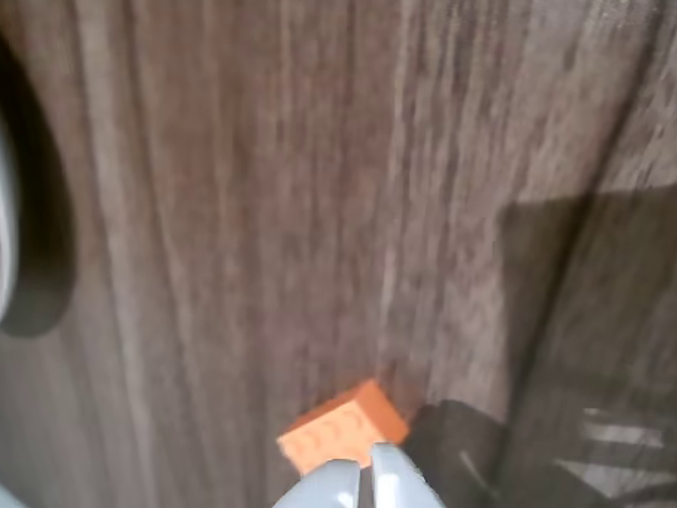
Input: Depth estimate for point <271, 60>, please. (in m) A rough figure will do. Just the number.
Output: 0.12
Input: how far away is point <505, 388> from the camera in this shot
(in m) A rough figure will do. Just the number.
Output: 0.11
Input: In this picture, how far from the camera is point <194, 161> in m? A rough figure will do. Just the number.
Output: 0.14
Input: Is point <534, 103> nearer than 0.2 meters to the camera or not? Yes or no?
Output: yes
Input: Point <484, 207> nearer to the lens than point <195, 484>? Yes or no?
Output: yes
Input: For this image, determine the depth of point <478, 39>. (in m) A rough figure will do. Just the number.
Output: 0.10
